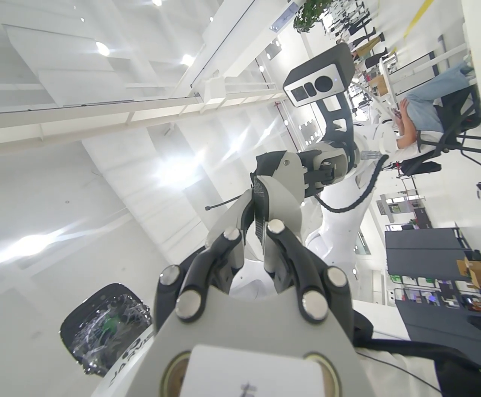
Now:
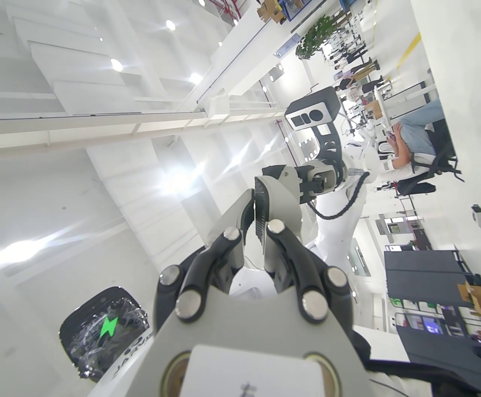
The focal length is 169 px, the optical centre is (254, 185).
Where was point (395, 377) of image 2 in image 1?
[398, 355]
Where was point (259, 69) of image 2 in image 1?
[254, 46]
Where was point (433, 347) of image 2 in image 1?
[431, 319]
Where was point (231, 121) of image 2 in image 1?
[228, 105]
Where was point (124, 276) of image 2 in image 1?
[132, 265]
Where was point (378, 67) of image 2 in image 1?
[382, 39]
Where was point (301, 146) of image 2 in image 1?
[301, 128]
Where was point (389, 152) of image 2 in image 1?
[395, 131]
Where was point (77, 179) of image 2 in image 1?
[76, 173]
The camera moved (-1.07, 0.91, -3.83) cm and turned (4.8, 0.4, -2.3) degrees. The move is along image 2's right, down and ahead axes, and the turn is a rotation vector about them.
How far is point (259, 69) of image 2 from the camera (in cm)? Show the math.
Same point in image 1: (254, 46)
Lens distortion: small
With the camera's turn undone = (254, 46) rotated by (-4.8, -0.4, 2.3) degrees = (258, 68)
Disparity in x = 258 - 259 = -1 px, too small to triangulate
Depth: about 485.2 cm
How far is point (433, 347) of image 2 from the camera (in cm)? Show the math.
Same point in image 1: (431, 319)
Lens distortion: small
With the camera's turn undone = (431, 319) rotated by (-4.8, -0.4, 2.3) degrees = (436, 350)
Disparity in x = 436 - 433 = 3 px, too small to triangulate
Depth: about 312.4 cm
